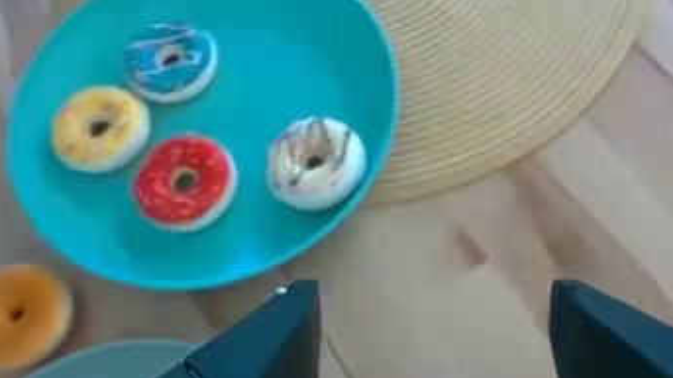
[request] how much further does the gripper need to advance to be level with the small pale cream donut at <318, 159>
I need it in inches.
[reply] about 7.9 in
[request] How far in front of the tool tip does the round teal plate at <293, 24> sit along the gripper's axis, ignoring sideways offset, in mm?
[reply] about 279 mm
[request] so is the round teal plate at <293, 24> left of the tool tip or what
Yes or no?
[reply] yes
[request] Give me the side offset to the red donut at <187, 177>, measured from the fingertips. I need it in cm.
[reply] left by 11.1 cm
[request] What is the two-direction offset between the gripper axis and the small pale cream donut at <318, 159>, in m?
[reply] left by 0.044 m, then down by 0.030 m
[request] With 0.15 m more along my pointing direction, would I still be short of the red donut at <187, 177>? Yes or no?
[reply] yes
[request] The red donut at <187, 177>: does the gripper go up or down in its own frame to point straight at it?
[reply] down
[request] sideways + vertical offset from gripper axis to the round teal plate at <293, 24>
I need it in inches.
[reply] left by 2.5 in, then up by 1.1 in
